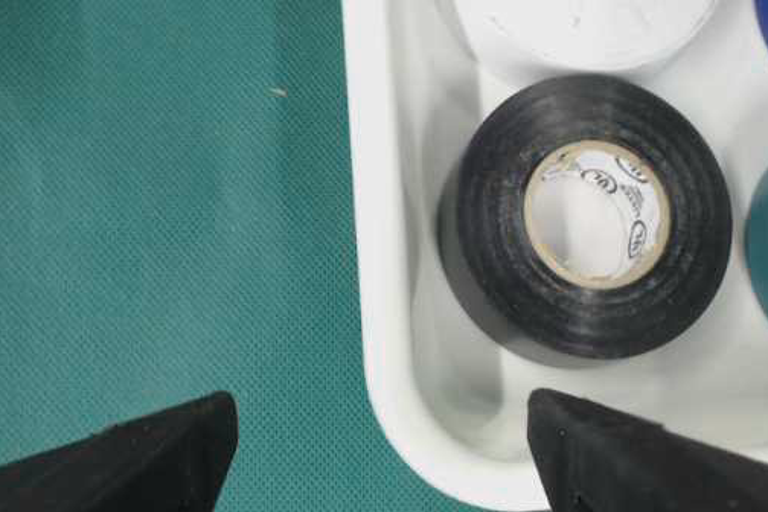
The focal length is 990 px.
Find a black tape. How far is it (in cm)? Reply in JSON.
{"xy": [529, 308], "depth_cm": 23.3}
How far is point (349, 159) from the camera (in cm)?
25.2
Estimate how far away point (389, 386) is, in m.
0.201
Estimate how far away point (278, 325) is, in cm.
24.3
